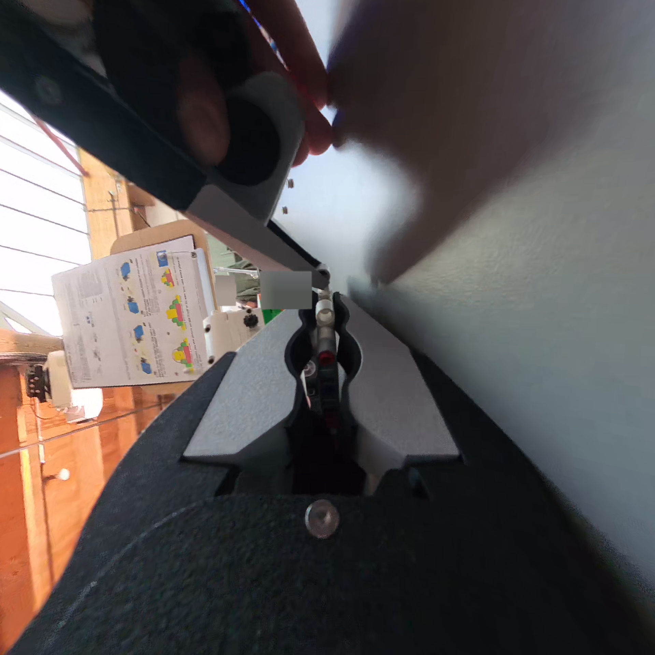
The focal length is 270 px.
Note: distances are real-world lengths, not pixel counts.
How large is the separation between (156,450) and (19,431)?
4.15 m

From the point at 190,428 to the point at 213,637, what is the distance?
0.04 metres

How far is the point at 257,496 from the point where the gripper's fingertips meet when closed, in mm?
111

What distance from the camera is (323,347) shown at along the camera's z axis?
0.10 metres

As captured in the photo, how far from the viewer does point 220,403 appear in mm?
77

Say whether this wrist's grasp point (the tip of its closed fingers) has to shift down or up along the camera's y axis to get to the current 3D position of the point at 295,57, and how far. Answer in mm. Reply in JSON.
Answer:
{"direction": "up", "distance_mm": 99}

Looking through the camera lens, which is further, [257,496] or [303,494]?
[303,494]

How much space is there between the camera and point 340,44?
0.11m

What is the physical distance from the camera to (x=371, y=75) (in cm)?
9.5

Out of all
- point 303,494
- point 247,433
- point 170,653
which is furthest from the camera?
point 303,494

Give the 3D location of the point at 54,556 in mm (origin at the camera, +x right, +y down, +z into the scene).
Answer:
(-3169, 2654, 3189)

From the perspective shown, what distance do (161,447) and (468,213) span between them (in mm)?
93

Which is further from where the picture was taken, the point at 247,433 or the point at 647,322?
the point at 247,433

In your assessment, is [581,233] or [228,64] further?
[228,64]

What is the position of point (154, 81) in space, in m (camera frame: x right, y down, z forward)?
(-0.047, -0.068, 0.075)

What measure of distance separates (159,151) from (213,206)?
0.02 m

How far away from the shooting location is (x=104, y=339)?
0.62 metres

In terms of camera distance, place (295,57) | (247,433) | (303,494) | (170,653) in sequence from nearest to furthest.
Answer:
1. (170,653)
2. (247,433)
3. (303,494)
4. (295,57)

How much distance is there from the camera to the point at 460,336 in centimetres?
7.8

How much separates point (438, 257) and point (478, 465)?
0.180 feet

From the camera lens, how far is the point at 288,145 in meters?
0.10

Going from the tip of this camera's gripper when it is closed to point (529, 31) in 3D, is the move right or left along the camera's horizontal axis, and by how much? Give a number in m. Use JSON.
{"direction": "right", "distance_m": 0.035}

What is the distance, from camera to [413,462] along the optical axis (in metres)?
0.06

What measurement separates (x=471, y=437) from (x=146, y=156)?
11.8cm

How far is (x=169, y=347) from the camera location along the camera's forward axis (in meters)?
0.57

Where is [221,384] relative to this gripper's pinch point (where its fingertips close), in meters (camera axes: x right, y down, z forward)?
(-0.032, 0.032, -0.070)

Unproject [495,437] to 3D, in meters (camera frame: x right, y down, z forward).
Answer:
(0.042, 0.027, 0.068)
